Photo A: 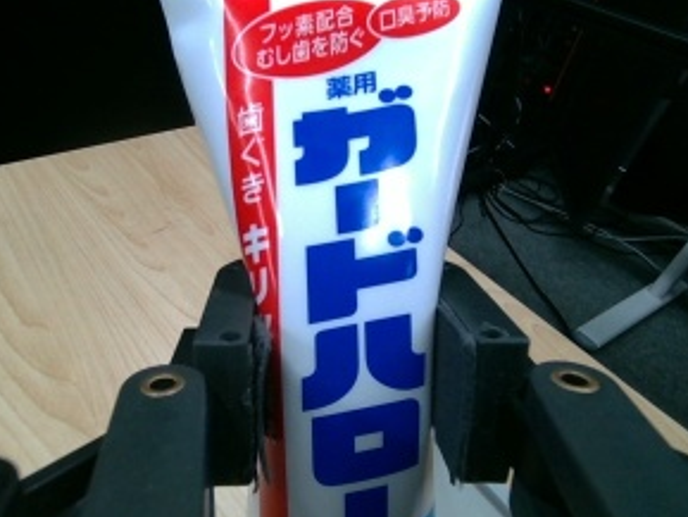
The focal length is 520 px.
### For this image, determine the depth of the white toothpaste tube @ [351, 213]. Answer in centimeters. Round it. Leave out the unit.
8

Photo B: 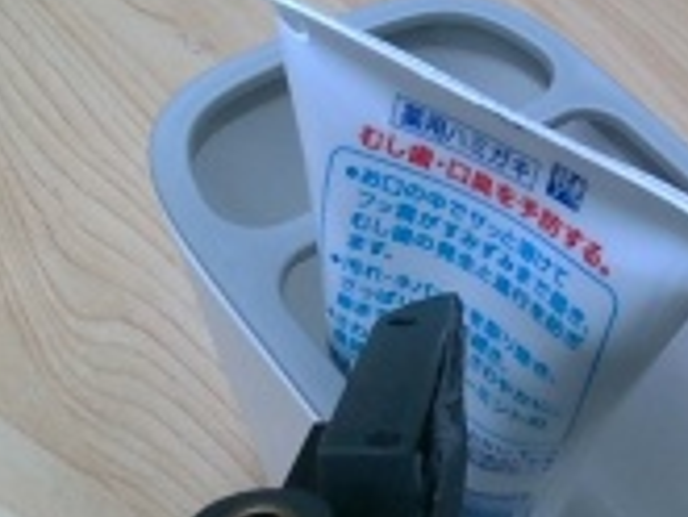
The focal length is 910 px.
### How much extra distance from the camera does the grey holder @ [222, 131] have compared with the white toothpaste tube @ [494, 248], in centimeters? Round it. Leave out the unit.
5

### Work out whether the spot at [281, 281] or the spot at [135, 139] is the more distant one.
spot at [135, 139]

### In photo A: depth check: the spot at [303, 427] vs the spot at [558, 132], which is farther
spot at [558, 132]

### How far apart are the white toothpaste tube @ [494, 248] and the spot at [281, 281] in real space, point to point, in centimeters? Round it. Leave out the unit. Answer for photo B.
4

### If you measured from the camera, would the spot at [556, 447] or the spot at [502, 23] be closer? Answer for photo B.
spot at [556, 447]

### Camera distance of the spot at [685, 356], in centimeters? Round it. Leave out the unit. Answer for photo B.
16

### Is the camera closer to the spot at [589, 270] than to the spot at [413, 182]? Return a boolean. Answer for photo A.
False

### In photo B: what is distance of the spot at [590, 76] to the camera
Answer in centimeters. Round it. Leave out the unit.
16

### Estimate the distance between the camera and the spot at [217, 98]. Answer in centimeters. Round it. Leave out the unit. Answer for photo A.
7

